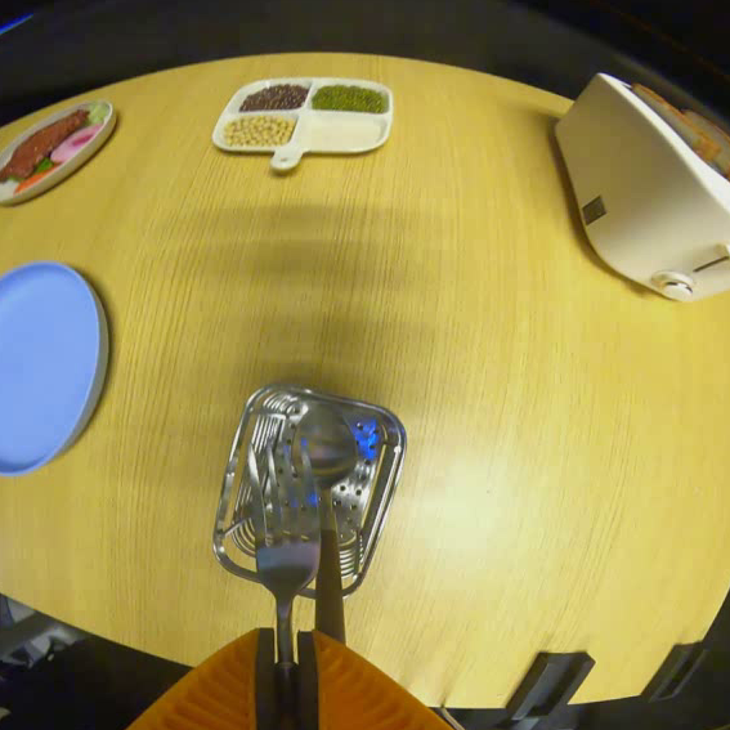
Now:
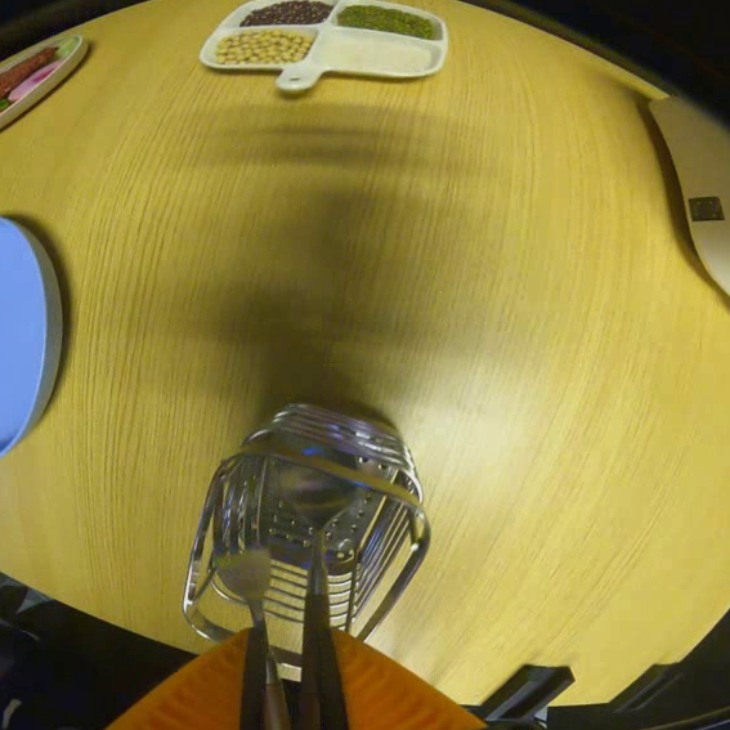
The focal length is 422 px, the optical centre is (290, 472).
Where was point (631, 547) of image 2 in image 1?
[608, 511]
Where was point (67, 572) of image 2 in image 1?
[86, 587]
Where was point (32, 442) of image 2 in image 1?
[69, 455]
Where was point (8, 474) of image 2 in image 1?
[40, 488]
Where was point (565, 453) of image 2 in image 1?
[521, 428]
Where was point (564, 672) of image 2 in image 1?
[582, 659]
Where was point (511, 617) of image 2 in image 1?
[512, 595]
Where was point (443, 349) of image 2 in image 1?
[406, 355]
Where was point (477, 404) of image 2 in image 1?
[439, 395]
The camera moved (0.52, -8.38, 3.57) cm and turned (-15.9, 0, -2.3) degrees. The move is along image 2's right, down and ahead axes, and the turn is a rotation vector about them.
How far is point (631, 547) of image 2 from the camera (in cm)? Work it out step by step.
Match in image 1: (608, 511)
Lens distortion: too large to triangulate
Estimated depth ~ 20.9 cm
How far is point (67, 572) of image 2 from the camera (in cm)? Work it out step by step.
Match in image 1: (86, 587)
Lens distortion: too large to triangulate
Estimated depth ~ 33.9 cm
